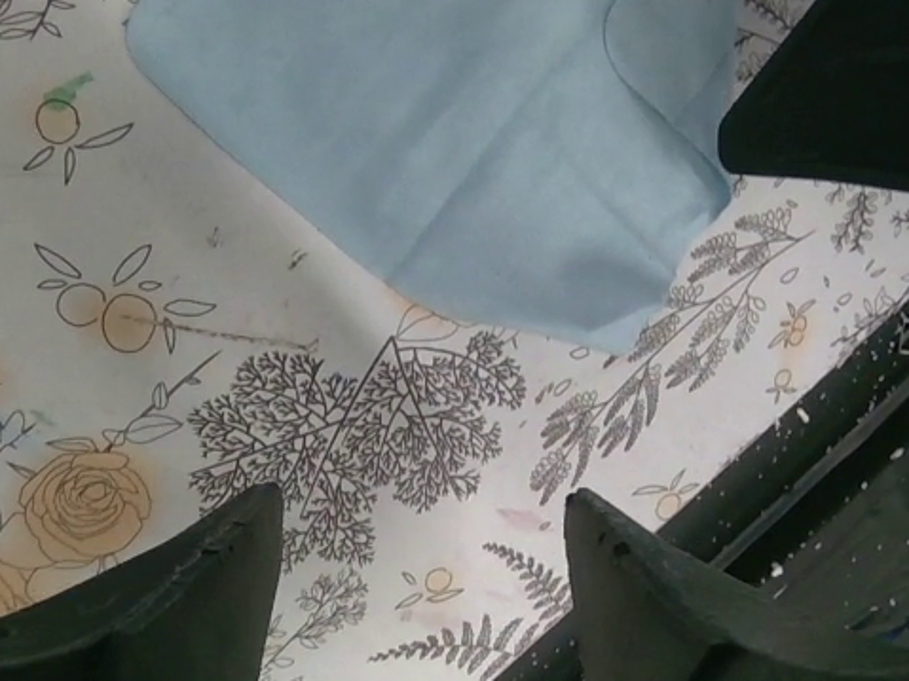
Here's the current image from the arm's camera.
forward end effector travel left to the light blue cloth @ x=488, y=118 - 8.3cm
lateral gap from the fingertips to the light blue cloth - 1.5cm to the right
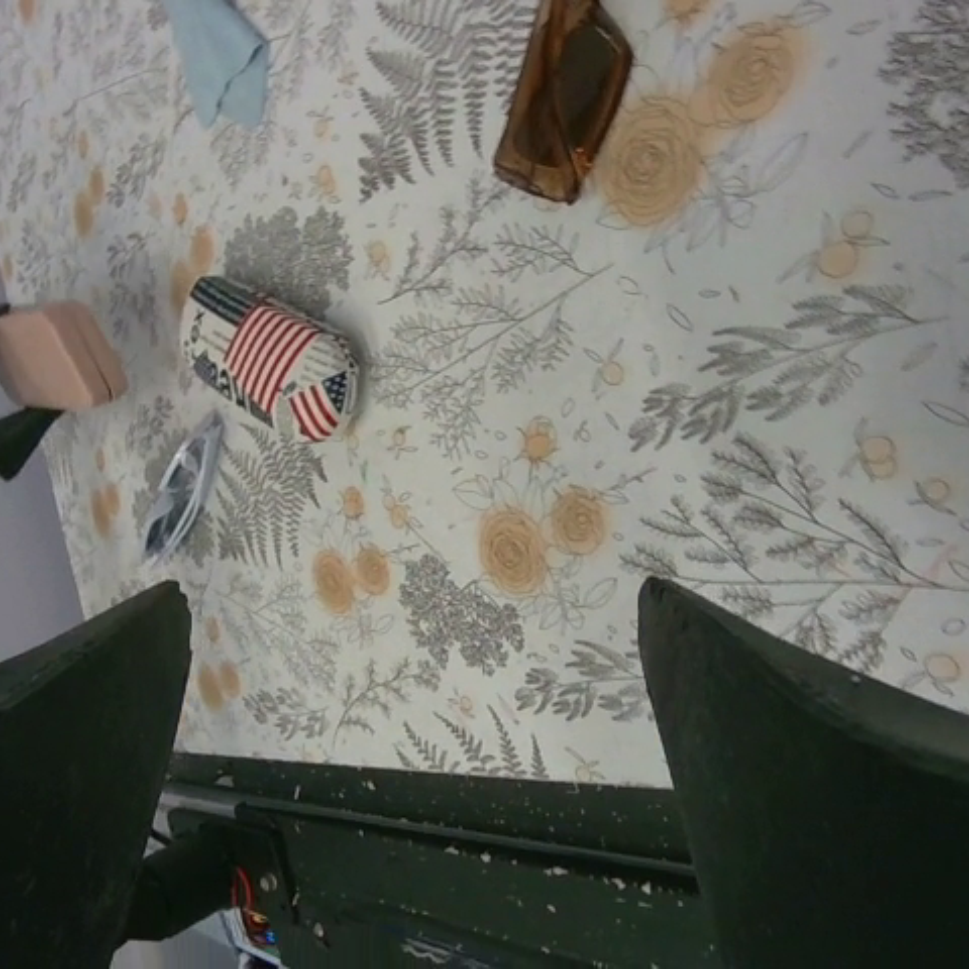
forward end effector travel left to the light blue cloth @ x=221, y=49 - 41.7cm
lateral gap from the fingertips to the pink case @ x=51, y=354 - 23.7cm to the left
